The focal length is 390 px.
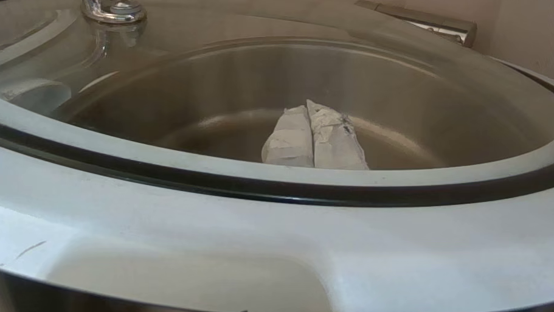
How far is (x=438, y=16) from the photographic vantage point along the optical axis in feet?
1.15

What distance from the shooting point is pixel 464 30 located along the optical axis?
0.33 metres

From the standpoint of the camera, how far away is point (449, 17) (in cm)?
35.3

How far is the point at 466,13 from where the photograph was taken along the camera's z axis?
1.126ft
